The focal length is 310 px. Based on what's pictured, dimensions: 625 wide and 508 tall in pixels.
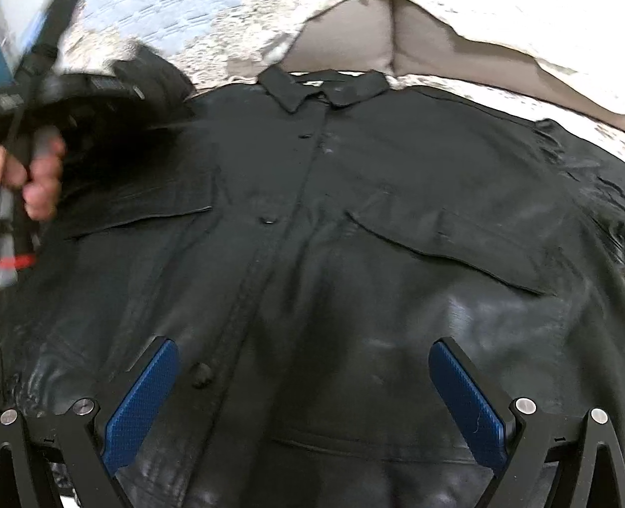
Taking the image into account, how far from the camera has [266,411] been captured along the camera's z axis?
5.34 inches

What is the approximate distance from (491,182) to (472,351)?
6.00 inches

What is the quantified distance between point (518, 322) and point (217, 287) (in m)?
0.18

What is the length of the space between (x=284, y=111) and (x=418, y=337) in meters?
0.29

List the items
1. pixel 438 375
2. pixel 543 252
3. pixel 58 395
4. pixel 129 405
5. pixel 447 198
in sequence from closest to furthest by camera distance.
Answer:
pixel 129 405 → pixel 438 375 → pixel 58 395 → pixel 543 252 → pixel 447 198

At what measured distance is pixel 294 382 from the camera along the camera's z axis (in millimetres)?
143

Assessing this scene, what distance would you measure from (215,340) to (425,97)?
0.35 m

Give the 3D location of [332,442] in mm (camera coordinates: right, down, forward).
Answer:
(10, 85, 120)

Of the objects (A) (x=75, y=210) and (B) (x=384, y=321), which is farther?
(A) (x=75, y=210)

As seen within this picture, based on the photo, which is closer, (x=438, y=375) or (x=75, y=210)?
(x=438, y=375)

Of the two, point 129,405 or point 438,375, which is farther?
point 438,375

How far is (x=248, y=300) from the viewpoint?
177 millimetres

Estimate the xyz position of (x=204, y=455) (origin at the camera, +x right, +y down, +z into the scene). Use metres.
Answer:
(-0.053, 0.100, 0.121)

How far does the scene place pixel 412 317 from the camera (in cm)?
15.3

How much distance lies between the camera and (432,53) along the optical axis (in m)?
0.38

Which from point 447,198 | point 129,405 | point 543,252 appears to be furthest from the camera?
point 447,198

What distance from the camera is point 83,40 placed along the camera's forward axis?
34.1 cm

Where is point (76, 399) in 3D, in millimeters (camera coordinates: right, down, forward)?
(-146, 91, 133)

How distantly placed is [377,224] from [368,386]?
114 mm

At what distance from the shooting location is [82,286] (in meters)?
0.19

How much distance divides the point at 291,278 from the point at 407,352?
0.08 m

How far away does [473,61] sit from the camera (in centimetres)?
34.7

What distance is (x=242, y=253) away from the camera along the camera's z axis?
7.89 inches
